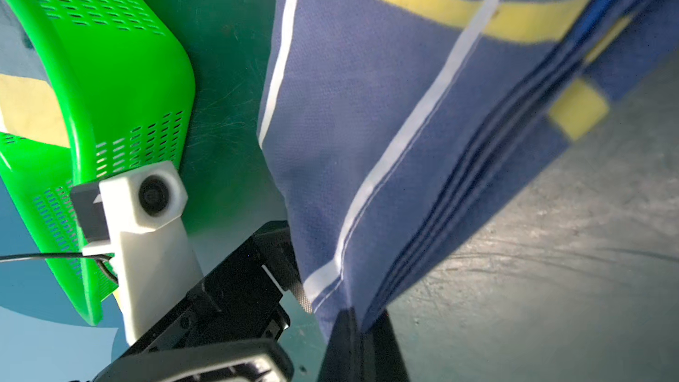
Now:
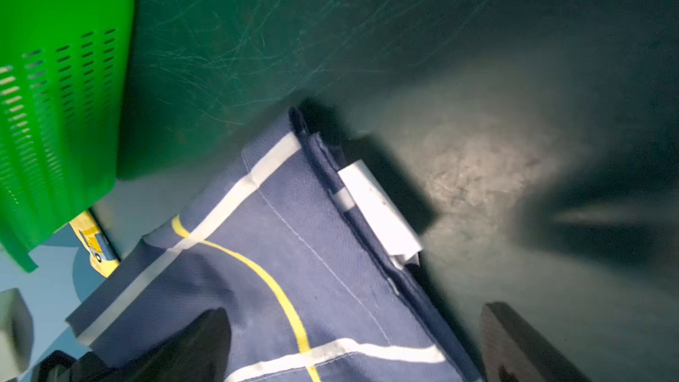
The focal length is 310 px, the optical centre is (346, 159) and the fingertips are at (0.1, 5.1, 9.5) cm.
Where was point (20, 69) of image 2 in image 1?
[127, 140]
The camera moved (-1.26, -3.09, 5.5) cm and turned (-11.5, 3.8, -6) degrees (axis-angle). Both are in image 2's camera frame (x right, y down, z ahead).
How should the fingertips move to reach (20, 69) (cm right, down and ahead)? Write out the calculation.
Match in image 1: (127, 140)
Lens distortion: small
With the camera's turn undone = (127, 140) rotated by (11.5, -3.8, 6) degrees = (91, 47)
Parallax in x = 91 - 20 = 71 px
Pixels from centre = 91 - 346 = -255 px
Depth = (focal length · move right - pixels from centre · move ahead) / parallax = (310 · (-1.26) - (-255) · 5.5) / 71 = (-390.6 - (-1402.5)) / 71 = 1011.9 / 71 = 14.3 cm
Right of the camera ≈ -15.1 cm
Down from the camera ≈ -3.8 cm
From the fingertips = (right, down, depth) - fingertips = (-15.1, -3.8, 14.3) - (0.1, 5.1, 9.5) = (-15.2, -8.9, 4.8) cm
Between the fingers? no
